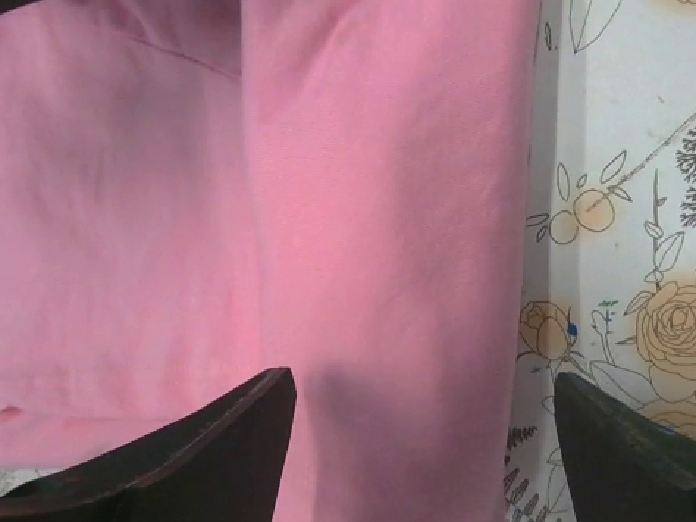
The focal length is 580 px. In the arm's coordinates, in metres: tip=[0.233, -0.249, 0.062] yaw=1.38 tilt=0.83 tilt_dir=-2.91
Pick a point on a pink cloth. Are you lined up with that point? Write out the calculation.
Pink cloth: at (228, 184)
Spot straight below the gripper: (438, 375)
Offset right in the picture ≈ -0.092 m
Offset up in the picture ≈ 0.056 m
Picture right, in the arm's axes = (cos(yaw), sin(yaw)) = (cos(1.38), sin(1.38)) = (0.190, 0.982)
Picture up, in the arm's axes = (-sin(yaw), cos(yaw)) = (-0.982, 0.190)
Move = offset right * picture right + offset up * picture up = -0.092 * (0.190, 0.982) + 0.056 * (-0.982, 0.190) = (-0.072, -0.080) m
New position = tip + move = (0.233, -0.249) + (-0.072, -0.080) = (0.161, -0.329) m
Distance to move = sqrt((-0.072)^2 + (-0.080)^2) = 0.108 m
Lined up (within 0.02 m)? 0.108 >= 0.02, so no
